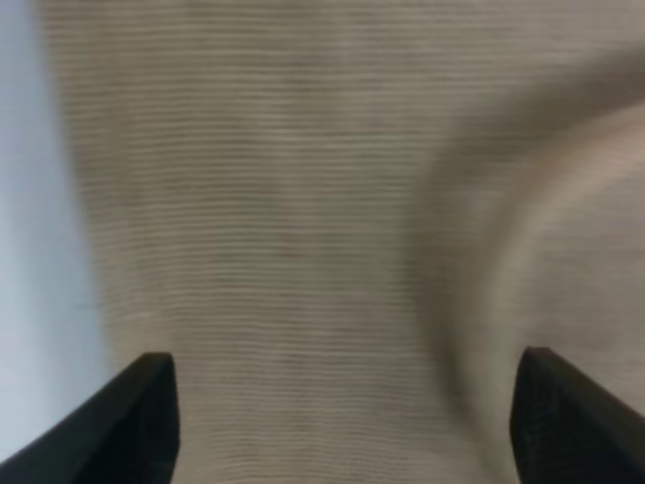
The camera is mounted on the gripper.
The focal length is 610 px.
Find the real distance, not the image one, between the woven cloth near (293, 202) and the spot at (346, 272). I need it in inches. 1.0
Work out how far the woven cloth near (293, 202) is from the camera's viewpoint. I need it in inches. 6.4
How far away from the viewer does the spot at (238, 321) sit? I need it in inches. 6.7
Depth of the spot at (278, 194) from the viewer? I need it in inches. 6.4
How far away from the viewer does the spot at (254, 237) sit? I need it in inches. 6.5
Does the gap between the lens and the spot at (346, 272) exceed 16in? no
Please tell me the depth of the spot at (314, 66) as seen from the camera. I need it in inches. 6.0
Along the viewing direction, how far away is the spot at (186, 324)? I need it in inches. 6.7
